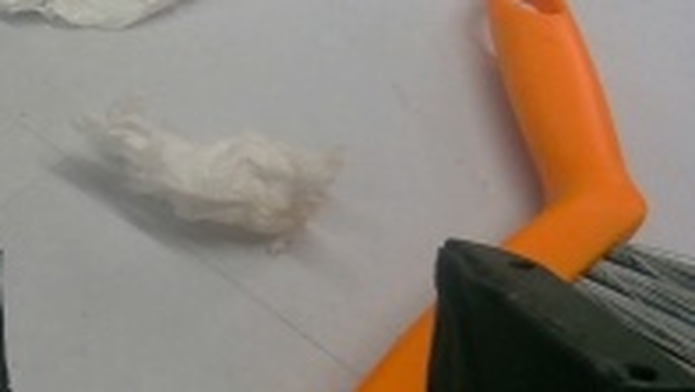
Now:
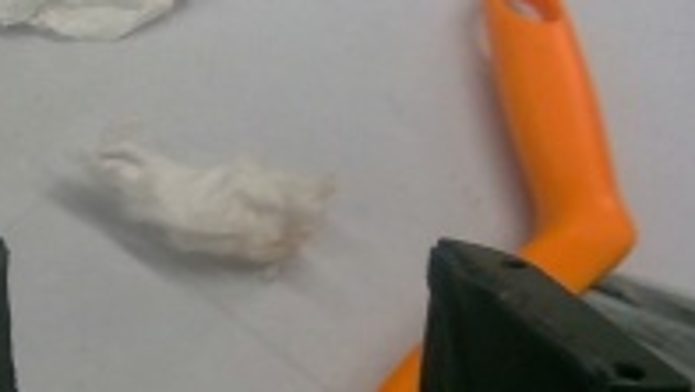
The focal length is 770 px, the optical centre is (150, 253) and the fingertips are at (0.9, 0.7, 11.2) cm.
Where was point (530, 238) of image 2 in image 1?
[539, 211]
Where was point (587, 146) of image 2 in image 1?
[593, 126]
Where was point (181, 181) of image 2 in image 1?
[188, 153]
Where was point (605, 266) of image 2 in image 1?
[616, 237]
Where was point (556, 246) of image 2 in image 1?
[565, 219]
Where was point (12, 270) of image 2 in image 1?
[8, 260]
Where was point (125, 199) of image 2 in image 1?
[131, 168]
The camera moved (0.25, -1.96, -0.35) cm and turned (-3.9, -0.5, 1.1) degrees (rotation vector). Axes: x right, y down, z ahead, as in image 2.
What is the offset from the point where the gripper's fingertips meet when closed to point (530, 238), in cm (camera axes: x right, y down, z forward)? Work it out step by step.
In image 1: (539, 211)
Lens distortion: small
With the camera's turn undone = (539, 211) rotated by (3.9, 0.5, -1.1) degrees = (549, 150)
Shift in y = 150 - 238 = -88 px
Pixels from centre = 150 - 253 = -103 px
Depth = (focal length * move down - pixels from centre * move ahead) / shift = (770 * (-1.96) - (-103) * (-0.35)) / (-88) = (-1509.2 - 36.05) / (-88) = -1545.25 / (-88) = 17.6 cm
Right of the camera = (x - centre x) * depth / focal length = (530 - 150) * 17.6 / 770 = 8.7 cm
Down from the camera = (y - centre y) * depth / focal length = (238 - 253) * 17.6 / 770 = -0.3 cm
Offset = (right, down, depth) - fingertips = (8.7, -0.3, 17.6) - (0.9, 0.7, 11.2) = (7.8, -1.0, 6.4) cm
Is that point where the fingertips would close? no
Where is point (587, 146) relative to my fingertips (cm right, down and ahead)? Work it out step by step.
In image 1: (593, 126)
Lens distortion: small
With the camera's turn undone = (593, 126) rotated by (3.9, 0.5, -1.1) degrees = (605, 62)
Shift in y = 62 - 146 = -84 px
Pixels from centre = 62 - 253 = -191 px
Depth = (focal length * move down - pixels from centre * move ahead) / shift = (770 * (-1.96) - (-191) * (-0.35)) / (-84) = (-1509.2 - 66.85) / (-84) = -1576.05 / (-84) = 18.8 cm
Right of the camera = (x - centre x) * depth / focal length = (587 - 150) * 18.8 / 770 = 10.7 cm
Down from the camera = (y - centre y) * depth / focal length = (146 - 253) * 18.8 / 770 = -2.6 cm
Offset = (right, down, depth) - fingertips = (10.7, -2.6, 18.8) - (0.9, 0.7, 11.2) = (9.8, -3.3, 7.6) cm
Is that point where the fingertips would close? no
